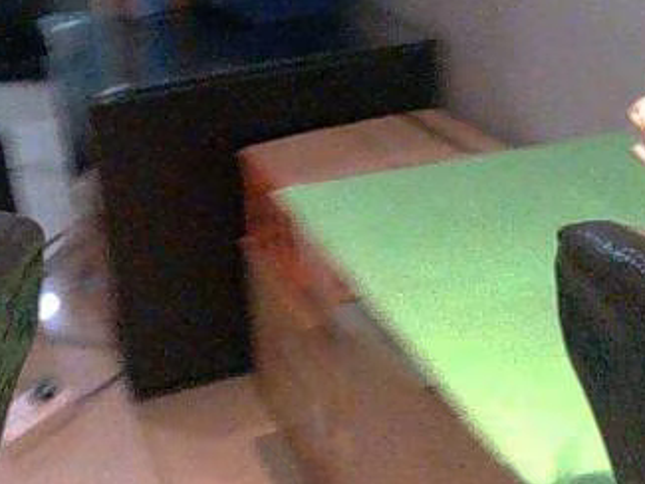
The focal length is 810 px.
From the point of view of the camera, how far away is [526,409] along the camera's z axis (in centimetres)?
49.2

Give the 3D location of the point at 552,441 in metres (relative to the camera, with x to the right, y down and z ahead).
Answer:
(0.126, 0.109, 0.471)

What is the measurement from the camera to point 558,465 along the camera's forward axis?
0.456 meters

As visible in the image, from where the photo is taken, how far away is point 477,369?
519 millimetres

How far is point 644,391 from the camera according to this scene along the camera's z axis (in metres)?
0.088

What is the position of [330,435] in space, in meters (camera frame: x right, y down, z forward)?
(0.007, 0.227, 0.979)

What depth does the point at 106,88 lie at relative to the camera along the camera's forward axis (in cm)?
94.7

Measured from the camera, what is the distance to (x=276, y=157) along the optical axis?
99.6 cm

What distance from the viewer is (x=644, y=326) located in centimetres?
8.8

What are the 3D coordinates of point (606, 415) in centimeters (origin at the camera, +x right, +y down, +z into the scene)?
(3.1, 1.9, 9.6)

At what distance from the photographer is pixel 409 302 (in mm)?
579

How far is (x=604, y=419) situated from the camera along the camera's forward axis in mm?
97
